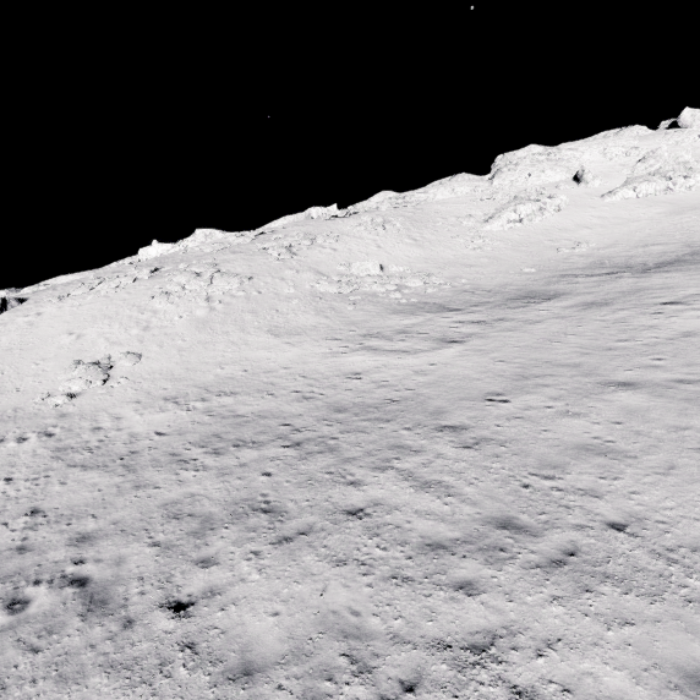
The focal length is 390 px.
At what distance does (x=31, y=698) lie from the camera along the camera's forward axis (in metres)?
6.67

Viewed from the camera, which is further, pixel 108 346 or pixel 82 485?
pixel 108 346

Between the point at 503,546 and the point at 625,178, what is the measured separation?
195ft

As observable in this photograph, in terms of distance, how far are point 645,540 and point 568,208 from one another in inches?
1887

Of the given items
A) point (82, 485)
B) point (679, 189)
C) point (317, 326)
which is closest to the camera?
point (82, 485)

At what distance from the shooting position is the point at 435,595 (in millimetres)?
7274

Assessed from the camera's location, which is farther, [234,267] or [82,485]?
[234,267]

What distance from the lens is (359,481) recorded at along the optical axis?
10.9 metres

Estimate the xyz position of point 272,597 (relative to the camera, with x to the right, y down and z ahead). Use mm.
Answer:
(-1563, 5001, 7785)

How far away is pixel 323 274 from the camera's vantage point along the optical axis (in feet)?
110

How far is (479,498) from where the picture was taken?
954 cm

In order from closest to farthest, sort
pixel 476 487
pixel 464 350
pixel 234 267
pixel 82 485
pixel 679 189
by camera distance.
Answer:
pixel 476 487, pixel 82 485, pixel 464 350, pixel 234 267, pixel 679 189

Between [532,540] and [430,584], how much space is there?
2.46 meters

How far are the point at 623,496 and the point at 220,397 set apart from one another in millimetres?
16017

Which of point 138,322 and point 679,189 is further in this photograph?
point 679,189

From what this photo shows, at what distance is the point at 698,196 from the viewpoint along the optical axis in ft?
139

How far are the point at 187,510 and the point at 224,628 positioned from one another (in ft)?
14.2

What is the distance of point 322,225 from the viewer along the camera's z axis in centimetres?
4612

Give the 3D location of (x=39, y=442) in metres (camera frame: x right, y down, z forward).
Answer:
(-13.48, 4.03, 17.14)

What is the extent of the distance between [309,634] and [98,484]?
10101mm

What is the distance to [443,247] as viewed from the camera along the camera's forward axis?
39976 mm

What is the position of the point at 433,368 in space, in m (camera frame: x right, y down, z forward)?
(3.76, 0.86, 17.44)

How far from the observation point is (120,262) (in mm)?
48344
